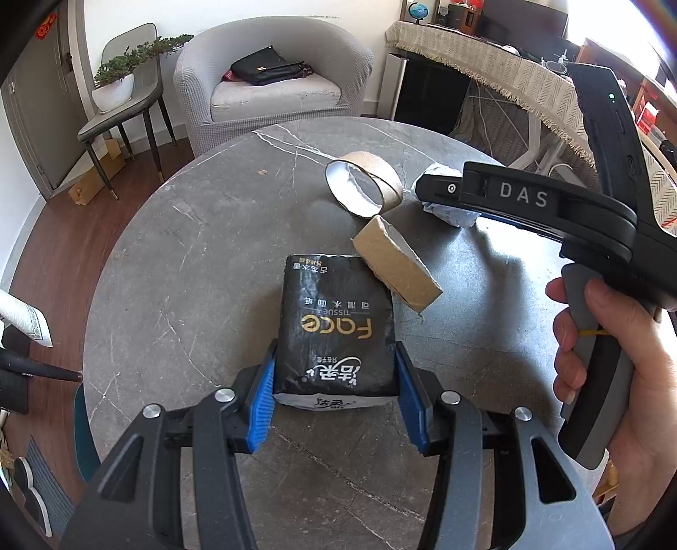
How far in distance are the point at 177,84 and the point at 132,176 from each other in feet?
2.567

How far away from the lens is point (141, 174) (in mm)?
1013

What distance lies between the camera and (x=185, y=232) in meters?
0.166

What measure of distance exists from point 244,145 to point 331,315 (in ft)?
0.703

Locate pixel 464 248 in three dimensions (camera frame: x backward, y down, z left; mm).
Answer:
(-178, -24, -97)

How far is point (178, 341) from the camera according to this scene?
125 millimetres

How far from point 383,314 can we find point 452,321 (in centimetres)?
5.9

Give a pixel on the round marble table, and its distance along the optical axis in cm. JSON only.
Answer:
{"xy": [178, 237], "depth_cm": 16.3}

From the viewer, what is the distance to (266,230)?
171mm

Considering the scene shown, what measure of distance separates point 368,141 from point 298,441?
0.890ft

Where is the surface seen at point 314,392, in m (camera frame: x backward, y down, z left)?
(-0.093, 0.043, 0.008)

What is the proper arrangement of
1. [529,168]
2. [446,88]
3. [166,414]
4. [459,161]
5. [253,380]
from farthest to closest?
1. [446,88]
2. [529,168]
3. [459,161]
4. [253,380]
5. [166,414]

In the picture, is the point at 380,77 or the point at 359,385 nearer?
the point at 359,385

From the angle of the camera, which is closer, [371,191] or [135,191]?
[371,191]

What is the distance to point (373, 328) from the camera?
0.363ft

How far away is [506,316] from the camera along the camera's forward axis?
0.150 meters

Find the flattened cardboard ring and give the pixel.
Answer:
[398,266]

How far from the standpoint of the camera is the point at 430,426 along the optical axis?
6.7 cm

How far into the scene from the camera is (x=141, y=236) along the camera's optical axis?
0.528 feet
